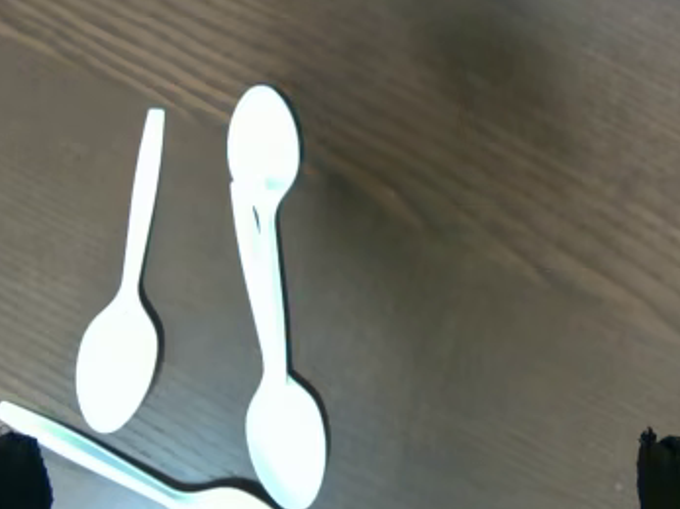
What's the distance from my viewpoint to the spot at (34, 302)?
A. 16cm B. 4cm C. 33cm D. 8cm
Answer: C
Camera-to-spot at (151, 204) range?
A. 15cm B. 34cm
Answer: B
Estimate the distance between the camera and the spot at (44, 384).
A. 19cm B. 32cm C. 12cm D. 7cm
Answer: B
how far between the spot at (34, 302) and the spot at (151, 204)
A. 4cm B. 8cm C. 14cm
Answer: B
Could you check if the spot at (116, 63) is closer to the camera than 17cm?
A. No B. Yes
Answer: A
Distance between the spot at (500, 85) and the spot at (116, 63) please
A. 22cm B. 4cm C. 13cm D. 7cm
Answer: A
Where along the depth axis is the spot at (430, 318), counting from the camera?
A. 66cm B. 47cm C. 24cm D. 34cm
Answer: D
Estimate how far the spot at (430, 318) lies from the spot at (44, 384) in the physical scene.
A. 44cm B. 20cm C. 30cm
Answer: B
